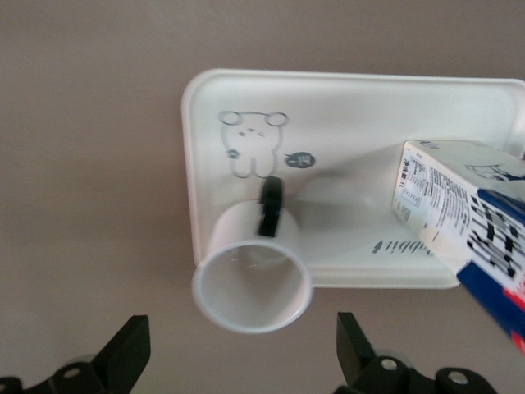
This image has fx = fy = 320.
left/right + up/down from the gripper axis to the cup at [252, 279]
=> left: 4 mm / down: 36 mm
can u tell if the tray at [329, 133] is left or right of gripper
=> right
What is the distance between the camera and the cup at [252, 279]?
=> 336 mm
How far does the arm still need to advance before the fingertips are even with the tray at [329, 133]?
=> 134 mm
